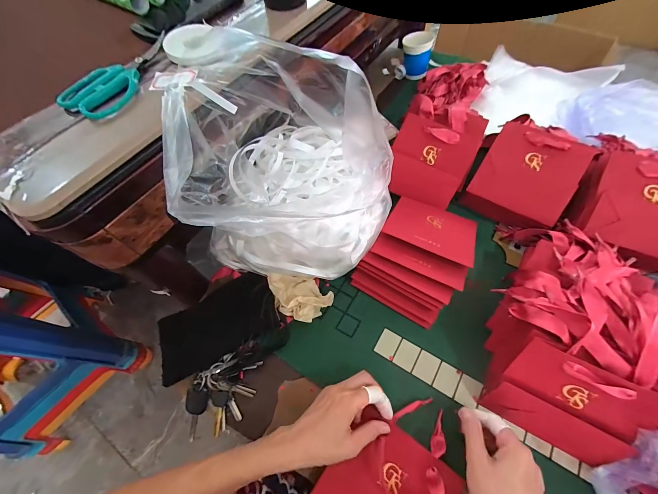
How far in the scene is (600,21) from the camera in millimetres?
1509

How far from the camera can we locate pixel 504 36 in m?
1.035

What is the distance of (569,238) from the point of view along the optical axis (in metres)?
0.427

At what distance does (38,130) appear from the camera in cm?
31.4

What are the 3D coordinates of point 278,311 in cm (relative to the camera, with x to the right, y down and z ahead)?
(-7.7, 9.9, 44.0)

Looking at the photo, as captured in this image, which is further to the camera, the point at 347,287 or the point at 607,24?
the point at 607,24

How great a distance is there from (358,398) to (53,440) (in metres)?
0.980

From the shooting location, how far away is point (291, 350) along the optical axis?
445mm

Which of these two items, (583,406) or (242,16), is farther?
(242,16)

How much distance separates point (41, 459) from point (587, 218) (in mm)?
1418

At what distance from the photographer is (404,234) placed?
17.51 inches

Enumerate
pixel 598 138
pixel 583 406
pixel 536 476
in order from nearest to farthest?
pixel 536 476 → pixel 583 406 → pixel 598 138

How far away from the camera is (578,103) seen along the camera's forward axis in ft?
1.801

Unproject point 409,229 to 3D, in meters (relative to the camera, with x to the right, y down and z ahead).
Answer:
(0.128, -0.027, 0.456)

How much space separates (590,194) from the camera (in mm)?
446

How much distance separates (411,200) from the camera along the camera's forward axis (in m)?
0.530

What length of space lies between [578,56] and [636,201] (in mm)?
886

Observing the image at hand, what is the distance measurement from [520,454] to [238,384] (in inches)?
13.94

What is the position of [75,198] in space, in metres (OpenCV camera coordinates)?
(-0.253, -0.049, 0.286)

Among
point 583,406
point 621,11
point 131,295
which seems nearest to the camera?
point 583,406

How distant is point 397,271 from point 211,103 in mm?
337

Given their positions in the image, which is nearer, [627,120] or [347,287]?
[347,287]

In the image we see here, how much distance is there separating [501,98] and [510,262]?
0.383m
